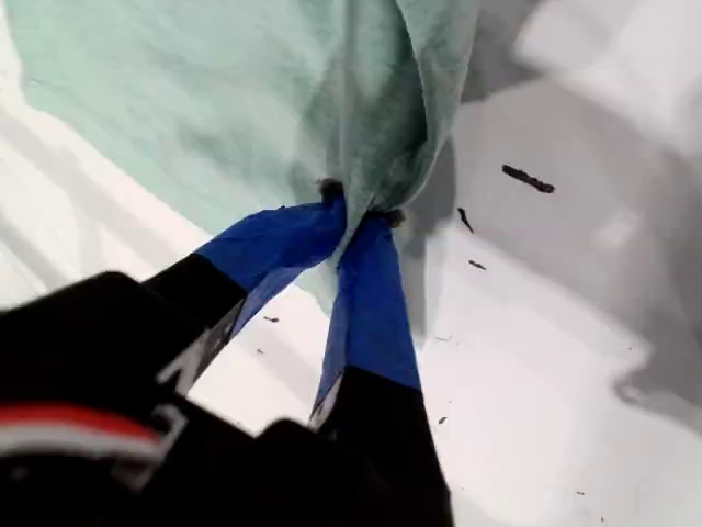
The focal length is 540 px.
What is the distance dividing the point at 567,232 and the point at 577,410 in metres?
0.067

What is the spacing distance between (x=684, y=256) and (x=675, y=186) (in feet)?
0.066

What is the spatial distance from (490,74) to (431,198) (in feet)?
0.153

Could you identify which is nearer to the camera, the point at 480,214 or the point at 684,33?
the point at 684,33

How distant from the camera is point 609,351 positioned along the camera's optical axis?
0.174m

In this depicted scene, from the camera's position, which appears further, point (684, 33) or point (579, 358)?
point (579, 358)

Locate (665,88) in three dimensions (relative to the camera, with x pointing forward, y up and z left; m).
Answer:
(0.137, 0.044, -0.080)

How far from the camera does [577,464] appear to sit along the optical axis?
7.87 inches

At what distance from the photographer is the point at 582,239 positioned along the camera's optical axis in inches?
6.50

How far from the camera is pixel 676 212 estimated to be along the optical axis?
0.149 metres

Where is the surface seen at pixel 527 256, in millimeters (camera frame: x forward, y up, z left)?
(180, 2, -60)

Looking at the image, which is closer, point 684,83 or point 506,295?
point 684,83

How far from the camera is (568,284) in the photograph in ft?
0.570

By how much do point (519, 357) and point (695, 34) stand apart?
114 mm

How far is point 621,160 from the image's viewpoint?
0.151m

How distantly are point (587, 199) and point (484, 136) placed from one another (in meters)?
0.036

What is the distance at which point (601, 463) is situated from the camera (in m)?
0.193

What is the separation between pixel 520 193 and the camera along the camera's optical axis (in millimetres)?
171

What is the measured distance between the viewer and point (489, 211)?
18.0 centimetres

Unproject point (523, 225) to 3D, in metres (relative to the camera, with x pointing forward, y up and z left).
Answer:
(0.175, 0.012, -0.057)
